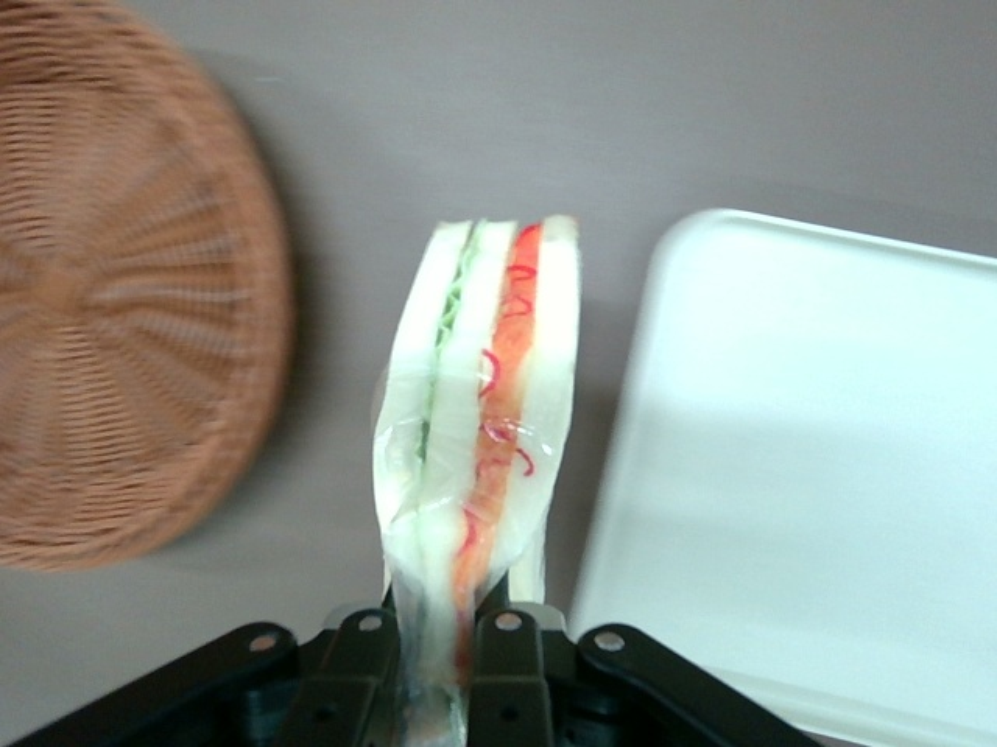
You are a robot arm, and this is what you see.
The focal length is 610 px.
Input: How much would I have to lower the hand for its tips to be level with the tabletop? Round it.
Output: Roughly 17 cm.
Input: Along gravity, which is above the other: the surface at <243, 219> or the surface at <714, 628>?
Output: The surface at <243, 219>.
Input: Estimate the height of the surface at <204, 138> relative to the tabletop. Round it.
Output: Roughly 6 cm.
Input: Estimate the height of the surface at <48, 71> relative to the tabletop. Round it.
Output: Roughly 2 cm.
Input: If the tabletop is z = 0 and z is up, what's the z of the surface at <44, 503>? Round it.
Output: Roughly 3 cm.
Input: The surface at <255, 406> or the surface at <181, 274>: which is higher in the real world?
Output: The surface at <255, 406>.
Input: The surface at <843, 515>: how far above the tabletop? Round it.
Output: Roughly 0 cm.
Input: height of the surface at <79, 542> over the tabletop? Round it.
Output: Roughly 5 cm.
